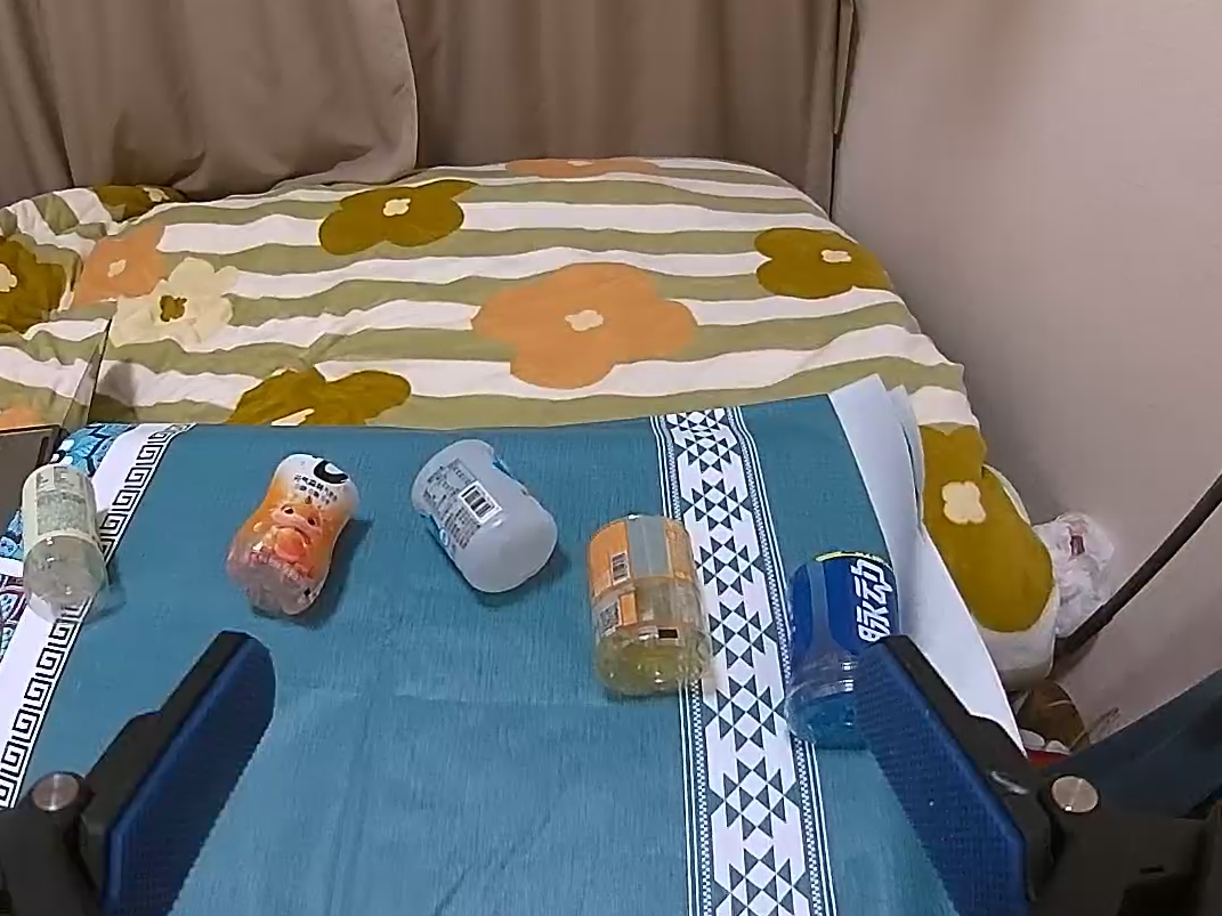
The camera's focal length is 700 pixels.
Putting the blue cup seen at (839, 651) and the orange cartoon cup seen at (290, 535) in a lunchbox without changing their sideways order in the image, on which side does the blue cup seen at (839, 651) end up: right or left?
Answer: right
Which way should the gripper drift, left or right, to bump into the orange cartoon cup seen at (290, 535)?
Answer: left
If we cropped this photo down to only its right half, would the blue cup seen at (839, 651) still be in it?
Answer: yes
